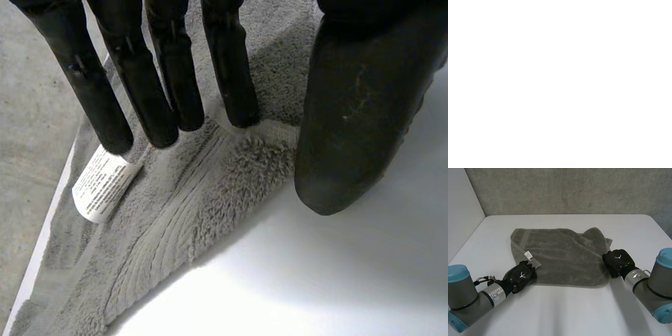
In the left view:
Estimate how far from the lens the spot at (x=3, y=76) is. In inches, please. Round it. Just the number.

24

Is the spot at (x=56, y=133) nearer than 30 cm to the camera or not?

no

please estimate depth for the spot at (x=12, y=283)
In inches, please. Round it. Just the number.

21

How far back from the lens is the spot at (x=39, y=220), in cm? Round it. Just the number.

58

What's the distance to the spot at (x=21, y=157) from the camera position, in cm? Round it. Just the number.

59

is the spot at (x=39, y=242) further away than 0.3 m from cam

yes

